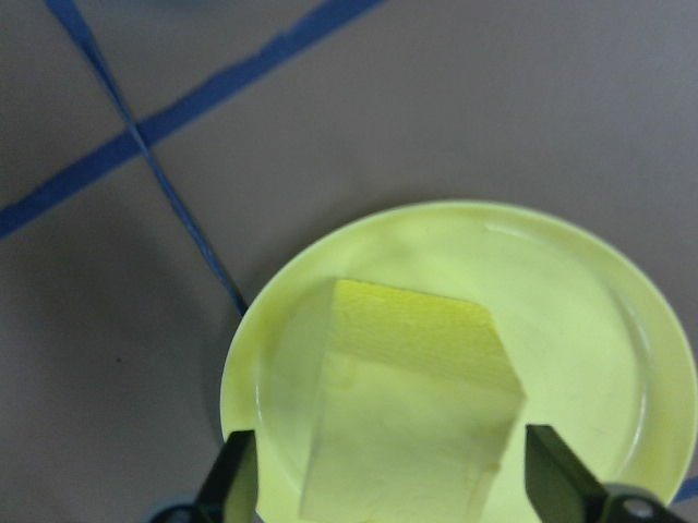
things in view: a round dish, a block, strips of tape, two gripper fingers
Distance of the spot at column 7, row 49 from the lens?

Roughly 20.0 cm.

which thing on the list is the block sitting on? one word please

dish

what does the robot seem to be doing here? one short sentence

it seems to be picking up a block from a plate or putting it down there.

Determine whether the spot at column 22, row 496 or the spot at column 370, row 105 is closer to the camera.

Should be the spot at column 370, row 105.

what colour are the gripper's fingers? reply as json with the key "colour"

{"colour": "black"}

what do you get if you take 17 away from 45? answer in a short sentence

taking 17 away from 45 leaves 28.

Give the depth of the spot at column 369, row 93 relative to the camera.

Around 19.2 cm.

Looking at this photo, is the yellow block at column 408, row 402 farther from the camera than the yellow plate at column 612, row 327?

no

